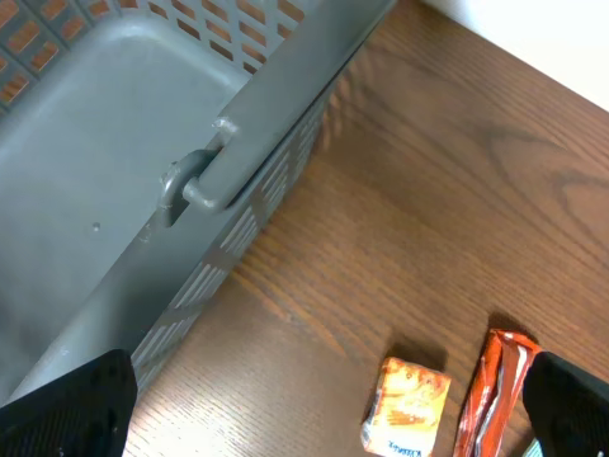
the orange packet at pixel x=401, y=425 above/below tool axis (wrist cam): Down: 20.7 centimeters
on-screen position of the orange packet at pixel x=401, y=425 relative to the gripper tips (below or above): Below
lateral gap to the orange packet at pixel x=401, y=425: Right: 5.9 centimeters
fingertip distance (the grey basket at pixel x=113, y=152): 31.1 centimeters
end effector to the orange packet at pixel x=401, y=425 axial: 15.0 centimeters
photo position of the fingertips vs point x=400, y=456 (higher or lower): Higher
